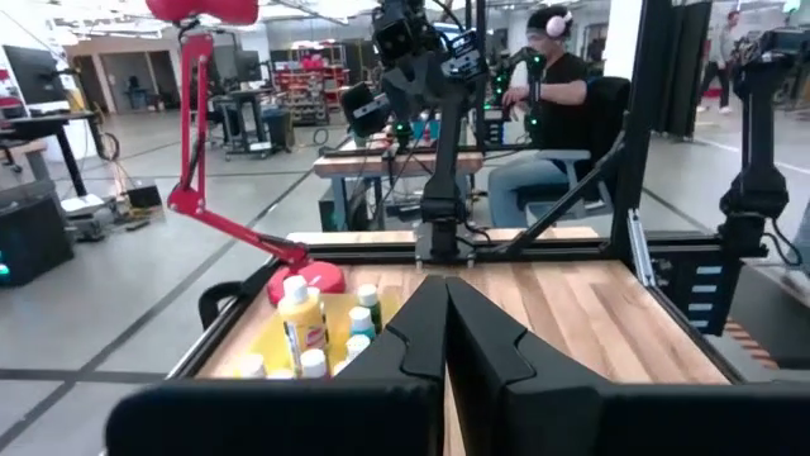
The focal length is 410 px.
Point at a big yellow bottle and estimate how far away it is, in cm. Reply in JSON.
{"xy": [299, 304], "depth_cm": 48.5}
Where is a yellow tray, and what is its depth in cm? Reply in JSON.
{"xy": [276, 361], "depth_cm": 59.5}
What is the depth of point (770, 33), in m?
0.702
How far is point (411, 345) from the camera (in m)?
0.068
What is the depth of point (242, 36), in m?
5.290
